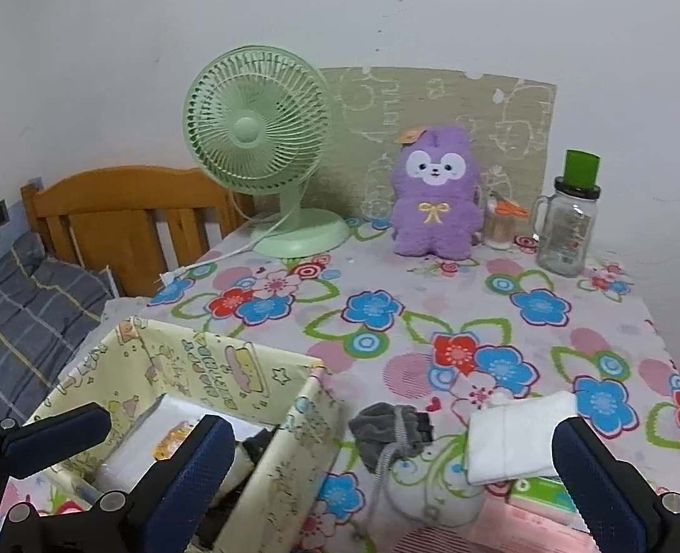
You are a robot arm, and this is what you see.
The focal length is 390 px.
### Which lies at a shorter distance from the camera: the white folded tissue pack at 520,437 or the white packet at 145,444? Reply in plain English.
Between the white folded tissue pack at 520,437 and the white packet at 145,444, the one closer to the camera is the white folded tissue pack.

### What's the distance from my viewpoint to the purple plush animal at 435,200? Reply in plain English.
The purple plush animal at 435,200 appears at a camera distance of 55.6 centimetres.

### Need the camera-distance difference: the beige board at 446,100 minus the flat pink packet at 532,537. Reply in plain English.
The camera's distance to the beige board at 446,100 is greater than its distance to the flat pink packet at 532,537 by 39.4 centimetres.

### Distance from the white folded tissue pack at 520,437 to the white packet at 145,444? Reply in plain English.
Going straight from the white packet at 145,444 to the white folded tissue pack at 520,437 covers 32.3 centimetres.

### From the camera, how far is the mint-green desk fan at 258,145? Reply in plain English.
The mint-green desk fan at 258,145 sits 48.5 centimetres from the camera.

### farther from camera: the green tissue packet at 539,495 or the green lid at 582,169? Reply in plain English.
Out of the green tissue packet at 539,495 and the green lid at 582,169, the one further from the camera is the green lid.

